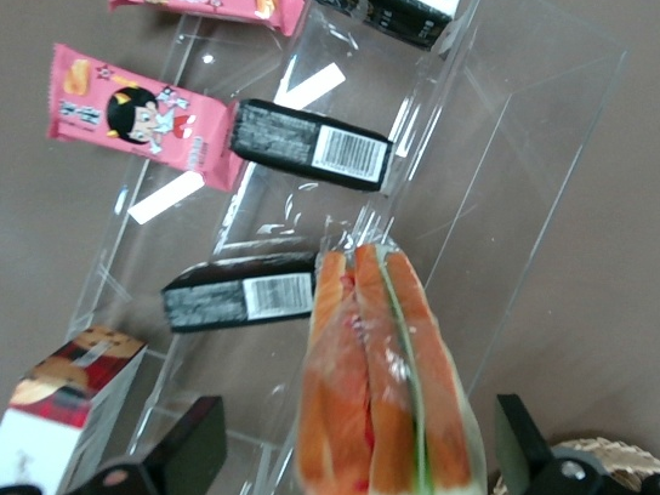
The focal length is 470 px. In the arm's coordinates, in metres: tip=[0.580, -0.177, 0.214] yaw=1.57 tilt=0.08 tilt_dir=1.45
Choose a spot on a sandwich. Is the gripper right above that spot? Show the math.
Sandwich: pixel (380, 390)
Where the gripper would land: (364, 400)
Gap right in the picture ≈ 0.006 m
Gap up in the picture ≈ 0.008 m
Picture right, in the arm's axes = (cos(yaw), sin(yaw)) = (cos(1.57), sin(1.57)) = (0.001, 1.000)
Picture up, in the arm's axes = (-sin(yaw), cos(yaw)) = (-1.000, 0.001)
Move = gap right * picture right + gap up * picture up = 0.006 * (0.001, 1.000) + 0.008 * (-1.000, 0.001) = (-0.008, 0.006) m
New position = tip + move = (0.580, -0.177) + (-0.008, 0.006) = (0.572, -0.171) m
Length of the move = sqrt((-0.008)^2 + 0.006^2) = 0.010 m
Lined up (within 0.02 m)? 0.010 < 0.02, so yes
